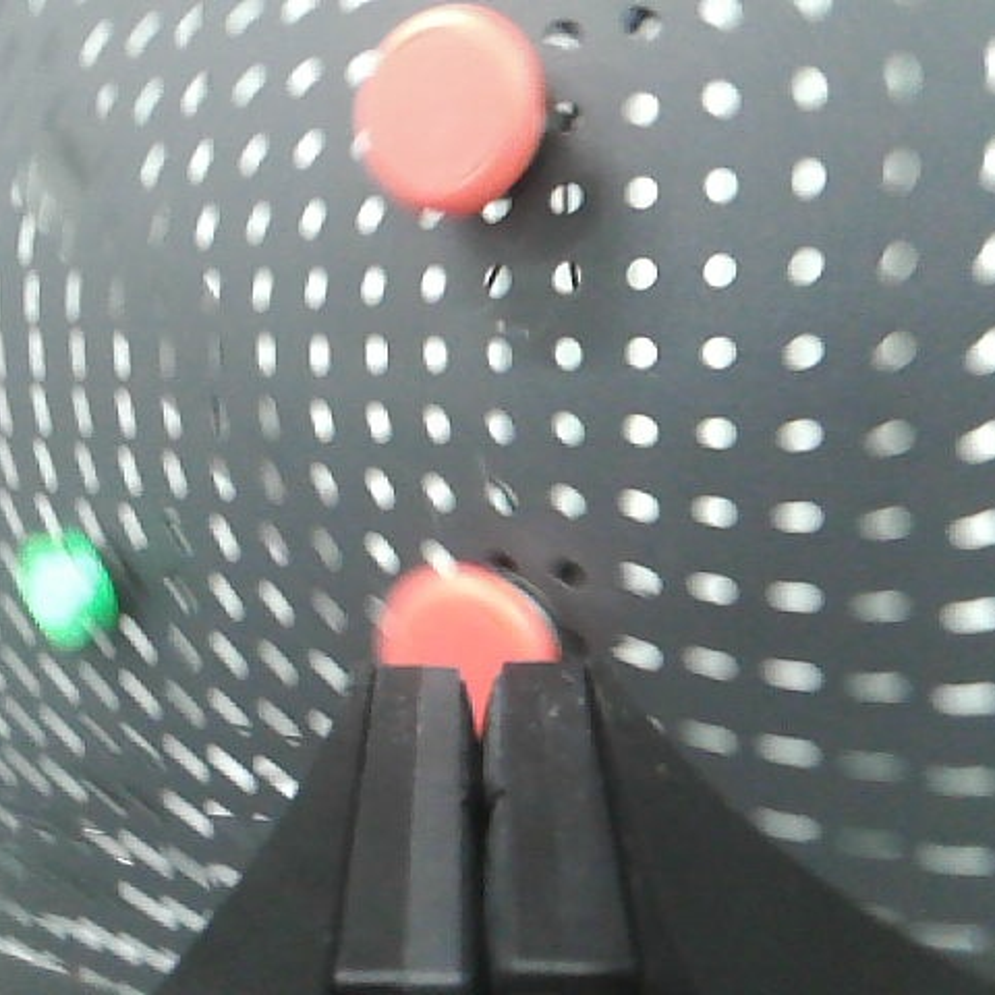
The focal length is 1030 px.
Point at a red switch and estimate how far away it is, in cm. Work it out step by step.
Location: (452, 104)
Opposite edges: (374, 73), (538, 148)
Apparent size = sqrt((538 - 374)^2 + (148 - 73)^2) = 180 px
Real size ≈ 3.4 cm
Distance = focal length * real size / apparent size = 1030 * 3.4 / 180 = 19.5 cm
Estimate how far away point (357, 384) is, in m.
0.236
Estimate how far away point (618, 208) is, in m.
0.202
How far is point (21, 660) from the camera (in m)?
0.308
